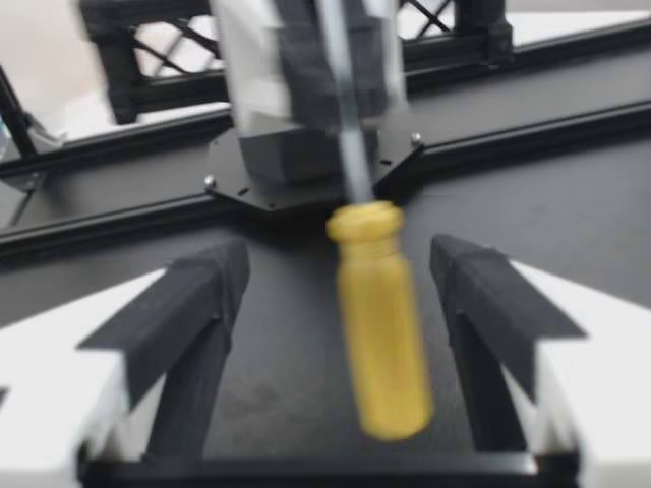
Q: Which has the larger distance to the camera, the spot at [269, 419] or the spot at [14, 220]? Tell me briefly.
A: It would be the spot at [14, 220].
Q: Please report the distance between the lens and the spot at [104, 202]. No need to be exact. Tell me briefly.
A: Depth: 65 cm.
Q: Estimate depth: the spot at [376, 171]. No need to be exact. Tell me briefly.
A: Depth: 57 cm.
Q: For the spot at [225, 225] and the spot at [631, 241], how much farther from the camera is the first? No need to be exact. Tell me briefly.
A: 11 cm more distance.
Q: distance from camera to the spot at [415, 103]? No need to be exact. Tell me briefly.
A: Somewhere near 71 cm.
